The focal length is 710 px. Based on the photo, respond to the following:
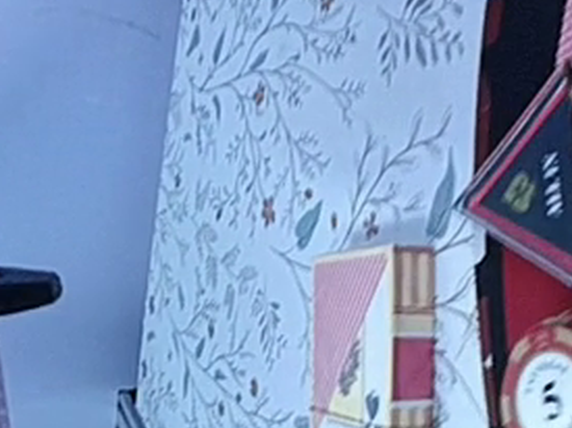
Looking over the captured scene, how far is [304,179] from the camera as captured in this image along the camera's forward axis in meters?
0.376

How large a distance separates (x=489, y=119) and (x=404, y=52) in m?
0.067

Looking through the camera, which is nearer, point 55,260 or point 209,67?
point 209,67

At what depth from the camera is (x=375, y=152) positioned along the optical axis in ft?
1.035

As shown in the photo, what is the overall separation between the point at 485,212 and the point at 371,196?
8.9cm

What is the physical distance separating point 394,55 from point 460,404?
0.150 meters

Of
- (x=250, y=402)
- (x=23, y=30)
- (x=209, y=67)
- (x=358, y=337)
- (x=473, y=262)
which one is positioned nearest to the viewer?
(x=473, y=262)

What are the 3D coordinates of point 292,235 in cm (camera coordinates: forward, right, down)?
(38.4, 0.3, 1.2)

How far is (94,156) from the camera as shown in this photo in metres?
0.661

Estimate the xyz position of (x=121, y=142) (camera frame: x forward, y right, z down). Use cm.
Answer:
(66.9, -15.6, -7.1)

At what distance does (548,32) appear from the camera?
218mm

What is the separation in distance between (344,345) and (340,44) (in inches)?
5.96

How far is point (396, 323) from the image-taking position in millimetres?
261

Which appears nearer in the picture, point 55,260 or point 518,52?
point 518,52

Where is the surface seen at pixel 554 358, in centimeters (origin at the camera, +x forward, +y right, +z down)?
(17.9, 7.2, 3.6)

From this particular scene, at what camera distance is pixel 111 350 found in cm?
71.5

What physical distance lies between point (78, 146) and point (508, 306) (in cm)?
51.0

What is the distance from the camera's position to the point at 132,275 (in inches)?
27.78

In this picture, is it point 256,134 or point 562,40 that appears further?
point 256,134

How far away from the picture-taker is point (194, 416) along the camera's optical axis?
0.509 metres

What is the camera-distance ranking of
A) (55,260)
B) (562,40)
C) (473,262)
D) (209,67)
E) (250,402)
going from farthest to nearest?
(55,260) → (209,67) → (250,402) → (473,262) → (562,40)

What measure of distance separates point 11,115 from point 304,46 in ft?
1.153

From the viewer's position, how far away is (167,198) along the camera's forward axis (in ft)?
1.973
